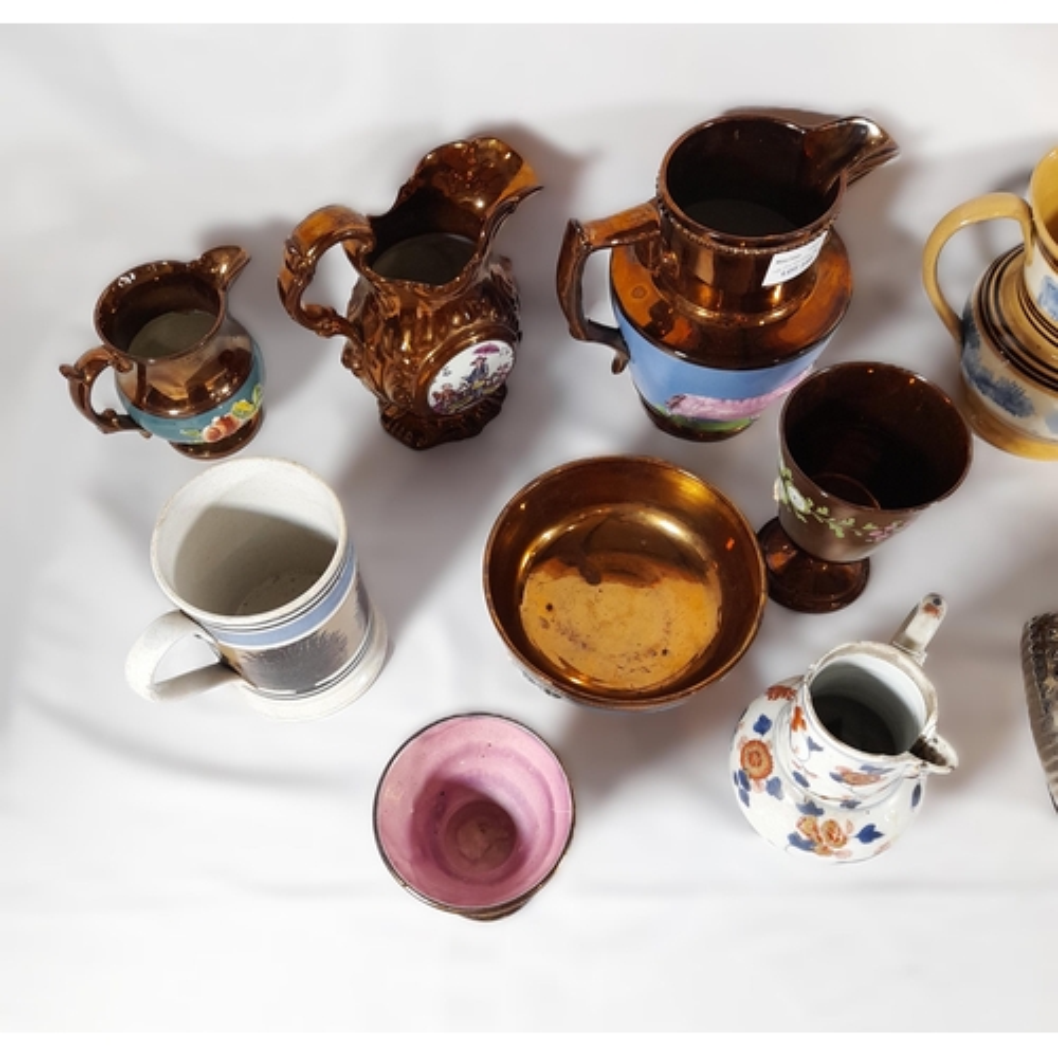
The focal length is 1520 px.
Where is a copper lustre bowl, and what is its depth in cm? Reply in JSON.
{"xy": [623, 582], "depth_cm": 81.4}
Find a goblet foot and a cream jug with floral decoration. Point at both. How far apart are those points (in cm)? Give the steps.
Goblet foot: at (809, 574), depth ≈ 80.3 cm
Cream jug with floral decoration: at (845, 748), depth ≈ 65.4 cm
Difference across the image ≈ 7.1 cm
Depth difference = 80.3 − 65.4 = 14.9 cm
Total distance = √(difference across the image² + depth difference²) = √(7.1² + 14.9²) = 16.5 cm
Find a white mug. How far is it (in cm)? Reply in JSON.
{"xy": [261, 593], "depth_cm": 77.7}
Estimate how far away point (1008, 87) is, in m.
0.791
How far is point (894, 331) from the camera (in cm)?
88.3
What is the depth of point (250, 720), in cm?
79.3
